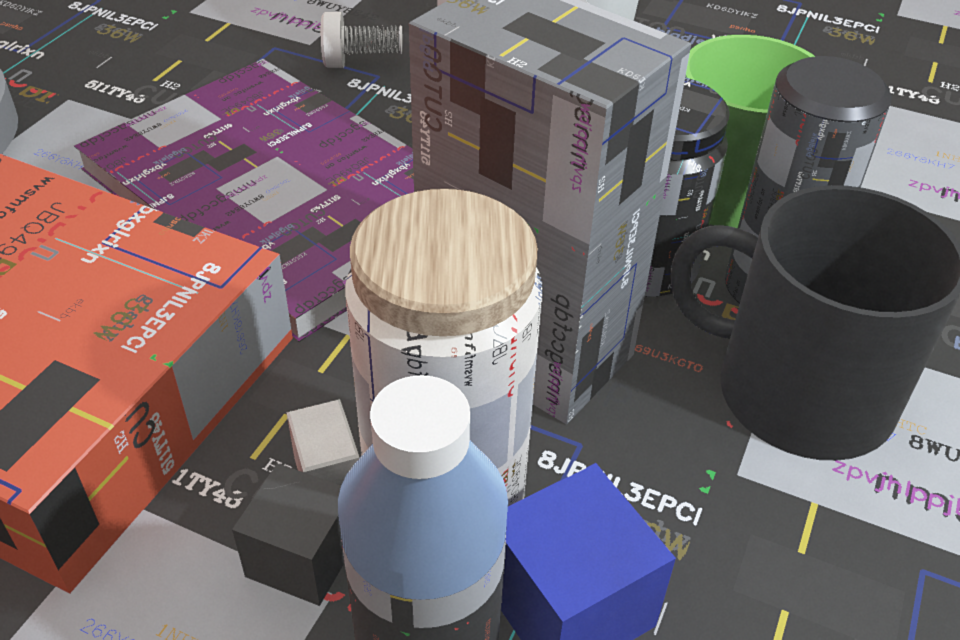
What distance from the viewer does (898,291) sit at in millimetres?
495

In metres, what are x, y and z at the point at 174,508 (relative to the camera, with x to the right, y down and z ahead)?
(-0.138, 0.085, 0.458)

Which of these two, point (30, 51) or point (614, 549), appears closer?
point (614, 549)

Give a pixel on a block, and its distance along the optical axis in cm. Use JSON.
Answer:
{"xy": [322, 441], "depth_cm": 44.1}

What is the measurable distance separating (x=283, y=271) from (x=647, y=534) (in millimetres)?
253

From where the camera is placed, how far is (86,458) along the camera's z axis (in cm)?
40.5

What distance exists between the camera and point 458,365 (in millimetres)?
349

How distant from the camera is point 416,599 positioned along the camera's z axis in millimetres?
329

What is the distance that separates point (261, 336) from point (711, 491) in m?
0.23

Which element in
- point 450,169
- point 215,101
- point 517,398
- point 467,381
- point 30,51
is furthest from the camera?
point 30,51

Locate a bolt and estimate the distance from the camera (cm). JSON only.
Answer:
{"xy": [353, 39], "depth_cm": 70.8}

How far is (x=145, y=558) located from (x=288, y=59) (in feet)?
1.35

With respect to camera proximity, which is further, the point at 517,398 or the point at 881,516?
the point at 881,516

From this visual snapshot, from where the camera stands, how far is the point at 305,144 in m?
0.63

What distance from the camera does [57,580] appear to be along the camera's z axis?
16.59 inches

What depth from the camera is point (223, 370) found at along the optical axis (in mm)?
480

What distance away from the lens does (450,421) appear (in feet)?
1.00

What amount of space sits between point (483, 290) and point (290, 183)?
29.2 cm

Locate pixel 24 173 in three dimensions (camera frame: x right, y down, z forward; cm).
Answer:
(-23.9, -7.7, 53.2)
